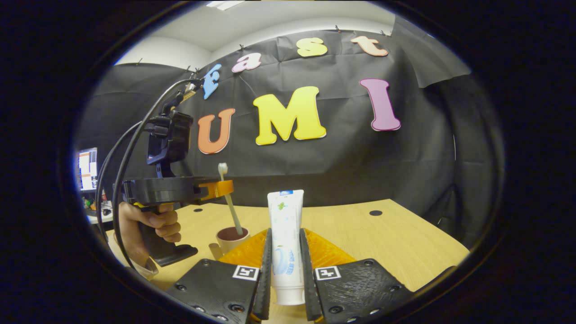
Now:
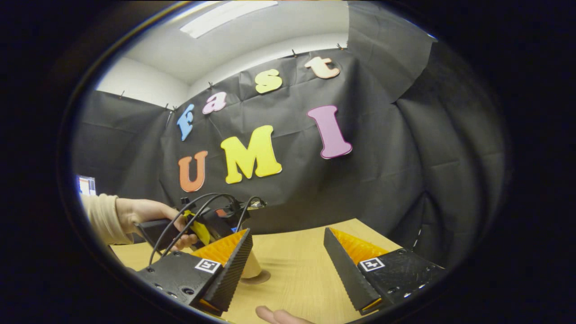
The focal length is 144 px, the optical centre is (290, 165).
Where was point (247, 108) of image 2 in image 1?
[286, 68]
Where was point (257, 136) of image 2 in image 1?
[299, 95]
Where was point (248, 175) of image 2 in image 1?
[285, 137]
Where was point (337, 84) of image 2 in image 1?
[386, 63]
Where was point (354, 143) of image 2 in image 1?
[402, 121]
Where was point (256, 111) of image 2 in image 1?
[298, 73]
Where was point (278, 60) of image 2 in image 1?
[320, 31]
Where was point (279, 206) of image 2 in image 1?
[318, 175]
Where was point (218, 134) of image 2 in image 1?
[250, 92]
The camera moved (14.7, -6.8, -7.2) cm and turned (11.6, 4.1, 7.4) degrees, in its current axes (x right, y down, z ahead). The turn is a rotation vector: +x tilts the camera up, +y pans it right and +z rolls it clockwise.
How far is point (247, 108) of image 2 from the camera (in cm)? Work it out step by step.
In image 1: (286, 68)
Lens distortion: too large to triangulate
Depth by eye: about 90.1 cm
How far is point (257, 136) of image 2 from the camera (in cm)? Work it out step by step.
In image 1: (299, 95)
Lens distortion: too large to triangulate
Depth by eye: about 82.1 cm
